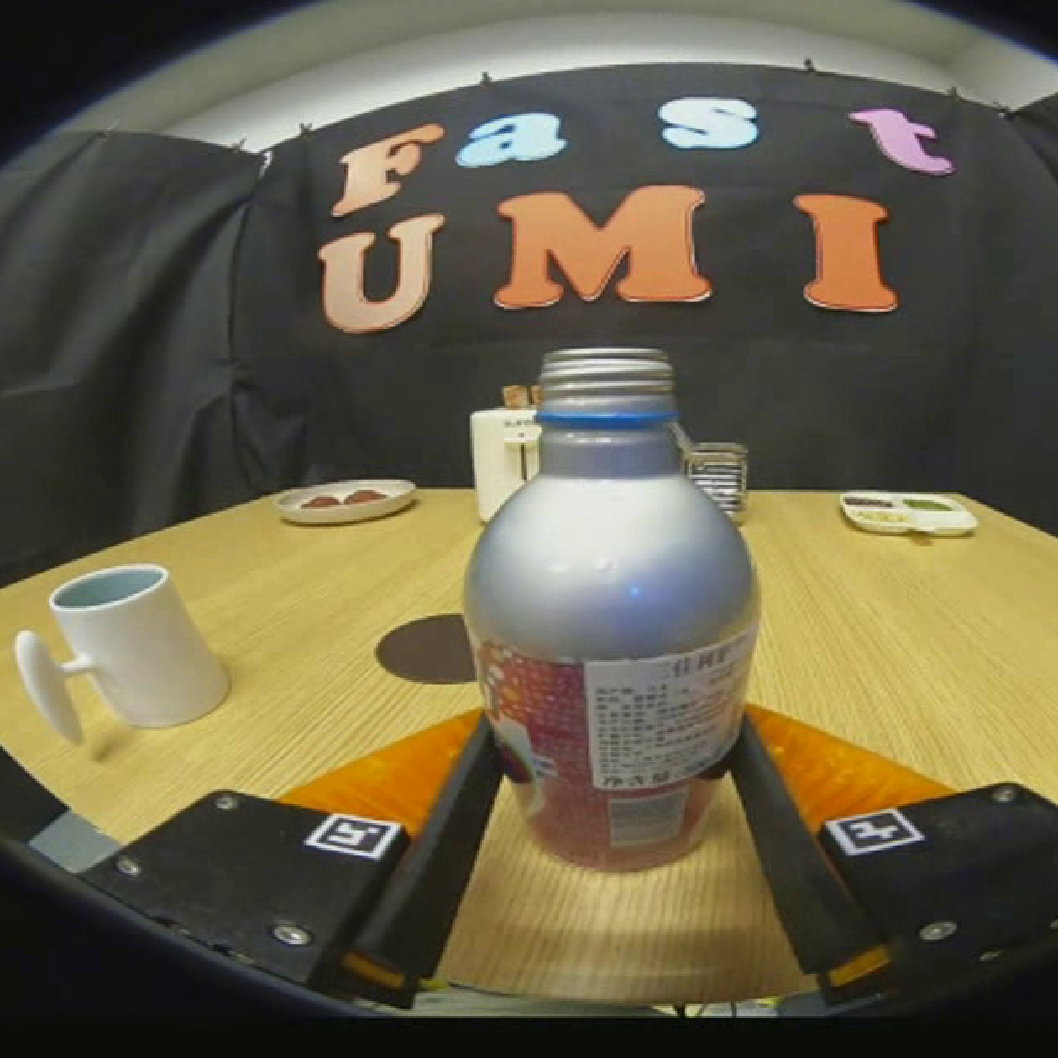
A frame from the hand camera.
Say the depth of the table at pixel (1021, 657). In cm, please. -> 26.1cm.
Say the depth of the bottle. In cm, please. -> 9.7cm.
Say the depth of the dark round coaster. In cm, please. -> 33.8cm.
Say the depth of the white container. In cm, please. -> 66.7cm.
Width of the bottle please. In cm, please. -> 6.2cm.
